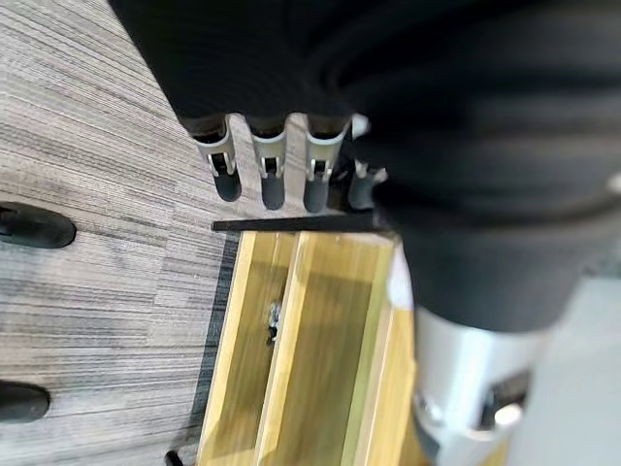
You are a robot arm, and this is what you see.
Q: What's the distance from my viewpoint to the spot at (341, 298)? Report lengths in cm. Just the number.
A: 58.1
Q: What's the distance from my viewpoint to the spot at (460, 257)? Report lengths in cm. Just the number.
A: 5.4
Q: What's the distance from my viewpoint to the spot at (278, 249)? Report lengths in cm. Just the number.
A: 69.6
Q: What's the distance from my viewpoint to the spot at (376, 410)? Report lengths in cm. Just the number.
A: 34.2
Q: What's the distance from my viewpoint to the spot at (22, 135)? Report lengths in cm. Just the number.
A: 47.8
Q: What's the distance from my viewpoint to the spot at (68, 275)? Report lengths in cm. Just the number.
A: 53.6
